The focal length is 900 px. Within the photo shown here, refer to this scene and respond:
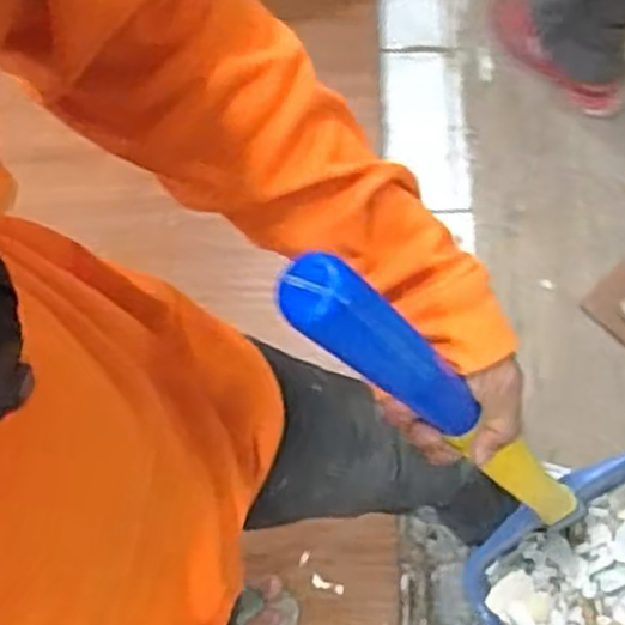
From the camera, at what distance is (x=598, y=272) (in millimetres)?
1343

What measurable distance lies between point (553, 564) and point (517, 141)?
81.4cm

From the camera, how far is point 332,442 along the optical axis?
2.259 feet

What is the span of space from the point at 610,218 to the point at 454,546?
0.565 metres

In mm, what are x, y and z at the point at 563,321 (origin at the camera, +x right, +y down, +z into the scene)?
(385, 14, 1340)

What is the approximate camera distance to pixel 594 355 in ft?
4.315

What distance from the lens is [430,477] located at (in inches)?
30.89

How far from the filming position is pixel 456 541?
4.167 ft

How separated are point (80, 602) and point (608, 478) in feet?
1.845

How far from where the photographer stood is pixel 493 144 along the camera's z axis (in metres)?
1.461

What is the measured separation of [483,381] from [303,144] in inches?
5.82

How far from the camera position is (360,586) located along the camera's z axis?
122.2cm

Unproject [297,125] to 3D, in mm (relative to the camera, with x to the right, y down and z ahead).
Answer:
(-5, -84, 420)

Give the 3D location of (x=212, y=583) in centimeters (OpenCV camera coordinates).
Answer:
(-5.8, 16.4, 54.7)

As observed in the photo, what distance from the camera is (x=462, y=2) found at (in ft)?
4.992

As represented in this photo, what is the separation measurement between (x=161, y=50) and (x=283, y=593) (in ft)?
3.167

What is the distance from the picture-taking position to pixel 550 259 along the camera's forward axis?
1.373 m
